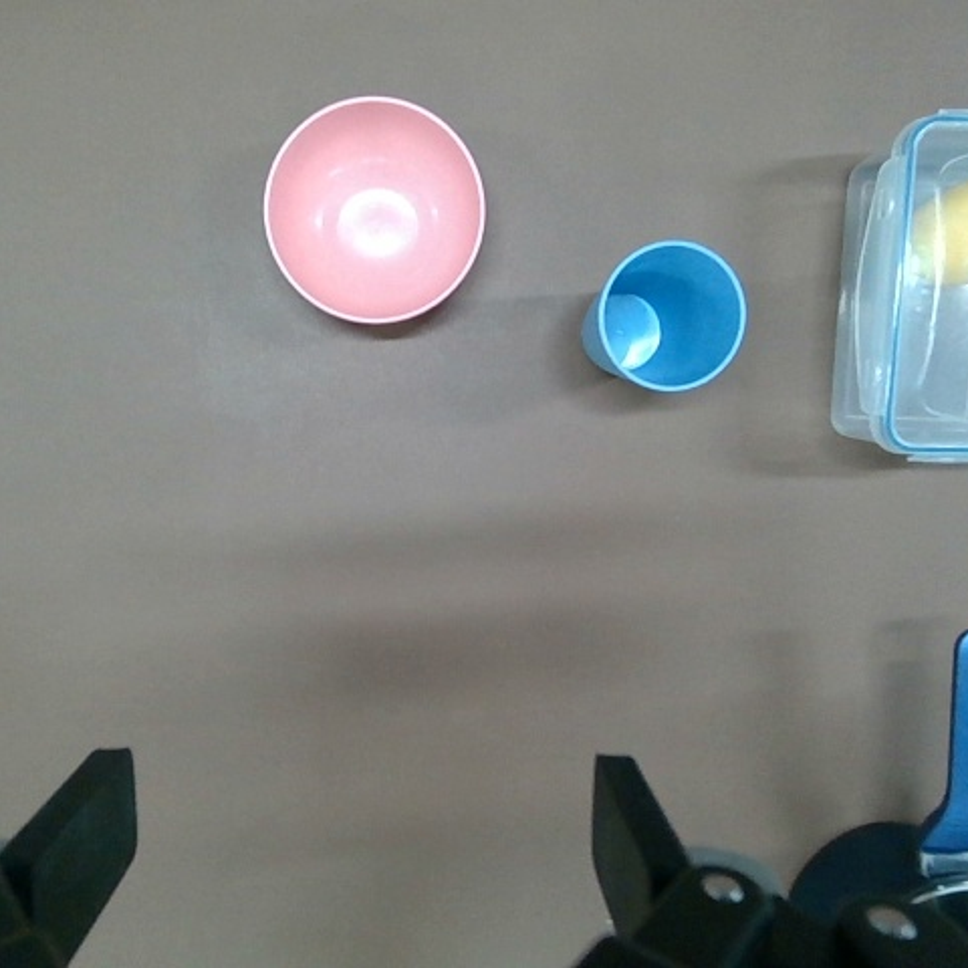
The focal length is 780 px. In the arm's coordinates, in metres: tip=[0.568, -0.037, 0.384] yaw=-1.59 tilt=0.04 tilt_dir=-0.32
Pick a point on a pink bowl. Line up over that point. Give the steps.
Pink bowl: pixel (374, 208)
Spot straight below the gripper: (395, 530)
Gap right in the picture ~ -0.011 m
Gap up in the picture ~ 0.217 m
Picture right, in the arm's axes = (cos(yaw), sin(yaw)) = (cos(-1.59), sin(-1.59)) = (-0.019, -1.000)
Picture up, in the arm's axes = (-sin(yaw), cos(yaw)) = (1.000, -0.019)
Move = gap right * picture right + gap up * picture up = -0.011 * (-0.019, -1.000) + 0.217 * (1.000, -0.019) = (0.217, 0.007) m
Target = tip + move = (0.568, -0.037) + (0.217, 0.007) = (0.785, -0.030) m
Distance to move = sqrt(0.217**2 + 0.007**2) = 0.217 m
Already lined up (within 0.02 m)? 0.217 >= 0.02, so no
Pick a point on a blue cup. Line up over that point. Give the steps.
Blue cup: pixel (670, 317)
Spot straight below the gripper: (395, 530)
Gap right in the picture ~ 0.184 m
Gap up in the picture ~ 0.143 m
Picture right, in the arm's axes = (cos(yaw), sin(yaw)) = (cos(-1.59), sin(-1.59)) = (-0.019, -1.000)
Picture up, in the arm's axes = (-sin(yaw), cos(yaw)) = (1.000, -0.019)
Move = gap right * picture right + gap up * picture up = 0.184 * (-0.019, -1.000) + 0.143 * (1.000, -0.019) = (0.140, -0.187) m
Target = tip + move = (0.568, -0.037) + (0.140, -0.187) = (0.708, -0.224) m
Distance to move = sqrt(0.140**2 + (-0.187)**2) = 0.234 m
Already lined up (within 0.02 m)? 0.234 >= 0.02, so no
